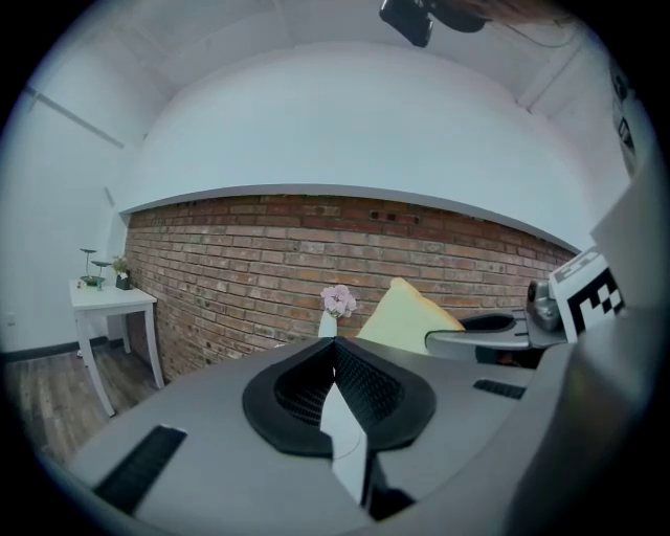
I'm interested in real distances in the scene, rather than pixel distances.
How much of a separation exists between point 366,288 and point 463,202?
53.8 cm

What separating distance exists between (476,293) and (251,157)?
1236 millimetres

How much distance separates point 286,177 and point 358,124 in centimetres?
40.2

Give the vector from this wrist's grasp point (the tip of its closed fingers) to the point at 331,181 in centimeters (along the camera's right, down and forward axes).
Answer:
(-1.9, -36.5, 43.8)

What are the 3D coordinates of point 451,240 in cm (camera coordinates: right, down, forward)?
(55.1, -11.7, 63.7)

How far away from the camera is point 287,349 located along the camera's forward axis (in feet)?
0.295

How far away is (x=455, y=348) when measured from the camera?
0.109m

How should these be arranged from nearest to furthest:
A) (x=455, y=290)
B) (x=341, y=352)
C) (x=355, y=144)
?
(x=341, y=352) → (x=355, y=144) → (x=455, y=290)

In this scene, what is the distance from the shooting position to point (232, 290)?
2.314 feet

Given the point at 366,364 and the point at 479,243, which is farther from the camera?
the point at 479,243

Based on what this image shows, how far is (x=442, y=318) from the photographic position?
147 millimetres

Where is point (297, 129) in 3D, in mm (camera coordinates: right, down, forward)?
(-164, -614, 573)

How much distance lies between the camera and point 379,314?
0.192 meters

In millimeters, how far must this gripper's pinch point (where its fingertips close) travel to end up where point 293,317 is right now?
618

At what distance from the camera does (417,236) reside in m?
0.652

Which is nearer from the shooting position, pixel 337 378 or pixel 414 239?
pixel 337 378

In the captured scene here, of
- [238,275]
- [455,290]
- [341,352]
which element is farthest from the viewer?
[238,275]

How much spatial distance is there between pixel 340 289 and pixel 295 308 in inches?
9.25

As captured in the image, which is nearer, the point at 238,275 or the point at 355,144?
the point at 355,144

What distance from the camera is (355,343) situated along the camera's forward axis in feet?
0.316

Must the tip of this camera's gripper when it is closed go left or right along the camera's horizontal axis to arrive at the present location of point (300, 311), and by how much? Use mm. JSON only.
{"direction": "left", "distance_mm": 154}

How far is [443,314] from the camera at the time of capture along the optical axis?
0.497ft

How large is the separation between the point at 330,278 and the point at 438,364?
609mm

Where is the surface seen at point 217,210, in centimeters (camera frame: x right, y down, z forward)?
(-66.1, -30.7, 74.7)

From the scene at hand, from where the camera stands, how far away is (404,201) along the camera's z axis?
610 mm

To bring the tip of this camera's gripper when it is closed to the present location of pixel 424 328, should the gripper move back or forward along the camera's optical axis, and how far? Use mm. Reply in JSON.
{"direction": "forward", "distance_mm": 45}

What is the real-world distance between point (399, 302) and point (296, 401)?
0.497 feet
